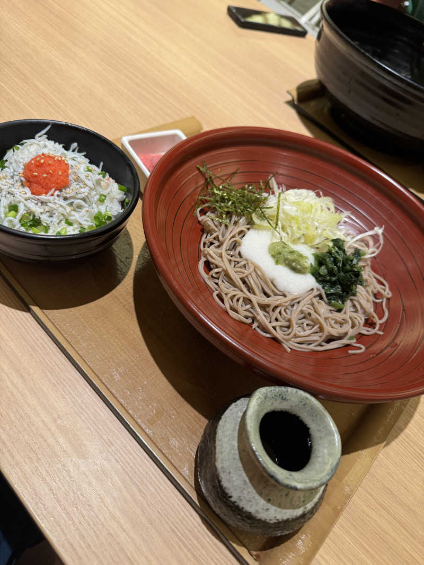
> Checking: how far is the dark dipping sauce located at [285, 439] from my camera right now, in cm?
about 37 centimetres
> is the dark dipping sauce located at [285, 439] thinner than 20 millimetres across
no
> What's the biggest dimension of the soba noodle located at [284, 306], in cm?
about 16 centimetres
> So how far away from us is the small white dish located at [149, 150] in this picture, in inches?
about 22 inches
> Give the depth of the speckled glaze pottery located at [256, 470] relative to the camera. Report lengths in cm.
about 34 centimetres
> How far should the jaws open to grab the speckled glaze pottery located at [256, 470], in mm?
about 81 millimetres
